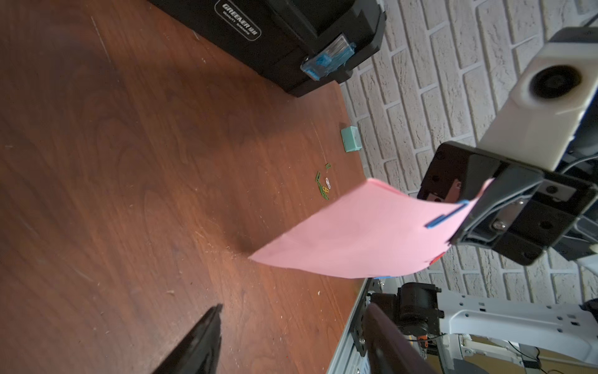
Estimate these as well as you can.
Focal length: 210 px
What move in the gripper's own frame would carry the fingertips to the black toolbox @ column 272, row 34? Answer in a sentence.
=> From the current fingertip position, the black toolbox is reached by moving 2.7 cm to the left, 13.6 cm up and 26.3 cm forward.
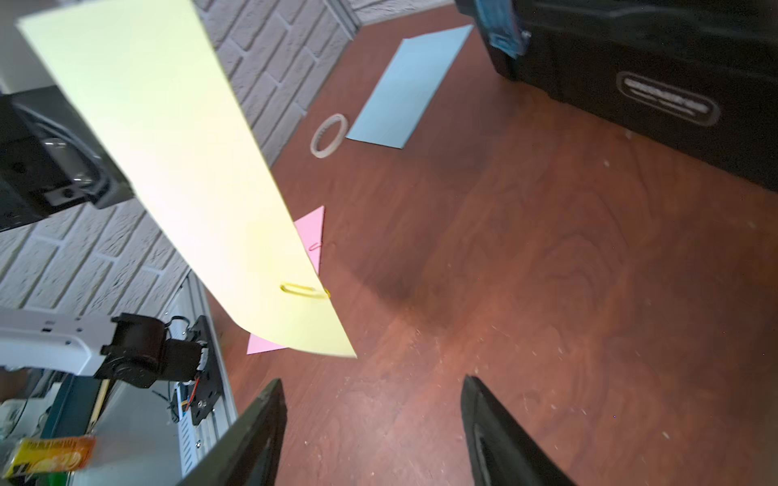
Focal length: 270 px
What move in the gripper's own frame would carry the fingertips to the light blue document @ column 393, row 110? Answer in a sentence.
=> From the current fingertip position, the light blue document is reached by moving 2.5 cm to the right, 6.4 cm up and 41.8 cm forward.
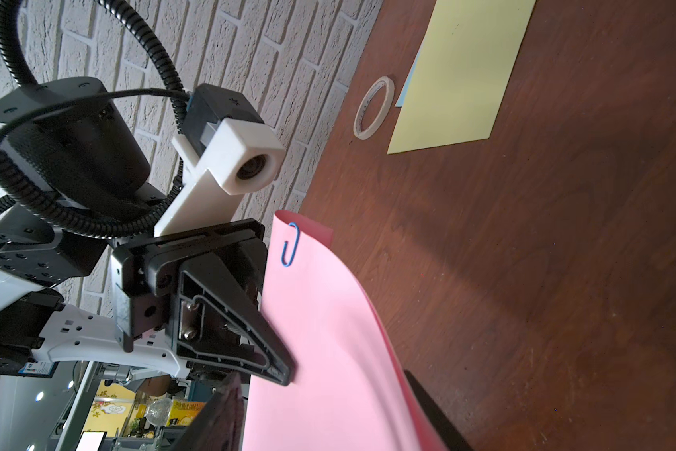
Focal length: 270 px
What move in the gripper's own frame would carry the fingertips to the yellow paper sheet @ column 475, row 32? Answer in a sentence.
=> From the current fingertip position, the yellow paper sheet is reached by moving 15.3 cm to the right, 13.7 cm up and 26.3 cm forward.
